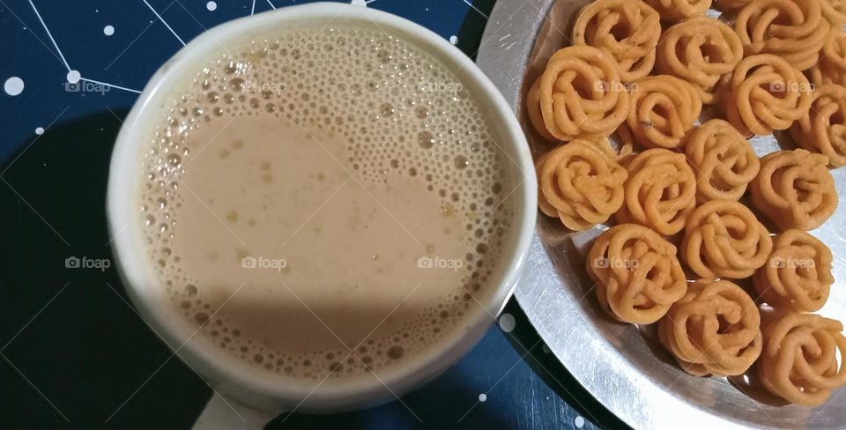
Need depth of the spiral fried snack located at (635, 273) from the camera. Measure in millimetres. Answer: 221 millimetres
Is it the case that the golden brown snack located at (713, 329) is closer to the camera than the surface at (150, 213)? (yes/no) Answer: No
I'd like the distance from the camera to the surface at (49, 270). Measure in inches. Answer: 8.8 inches
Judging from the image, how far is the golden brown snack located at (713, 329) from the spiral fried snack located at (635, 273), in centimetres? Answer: 2.7 centimetres
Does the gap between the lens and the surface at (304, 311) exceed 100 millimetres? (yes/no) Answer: Yes
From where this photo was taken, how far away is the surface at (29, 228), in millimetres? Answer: 225 millimetres
